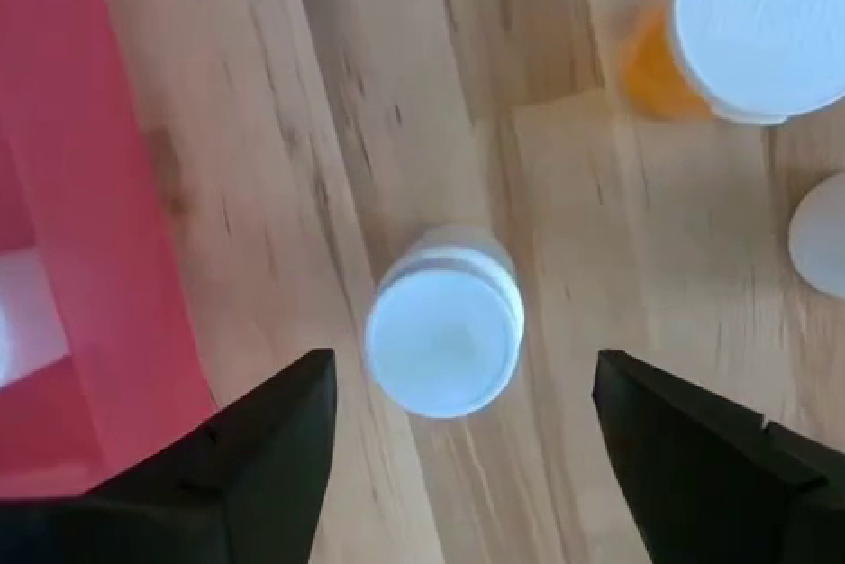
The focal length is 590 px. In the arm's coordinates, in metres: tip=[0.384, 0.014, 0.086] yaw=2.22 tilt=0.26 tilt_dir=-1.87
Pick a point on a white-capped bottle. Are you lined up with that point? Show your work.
White-capped bottle: pixel (445, 328)
Going straight down, the gripper lands at: (482, 339)
Error right in the image ≈ -0.008 m
Error up in the image ≈ 0.002 m
Image right, in the arm's axes = (cos(yaw), sin(yaw)) = (cos(2.22), sin(2.22)) = (-0.605, 0.797)
Image up, in the arm's axes = (-sin(yaw), cos(yaw)) = (-0.797, -0.605)
Move = error right × image right + error up × image up = -0.008 × (-0.605, 0.797) + 0.002 × (-0.797, -0.605) = (0.003, -0.008) m
New position = tip + move = (0.384, 0.014) + (0.003, -0.008) = (0.387, 0.006) m
Distance to move = √(0.003² + (-0.008)²) = 0.009 m
Lined up (within 0.02 m)? 0.009 < 0.02, so yes
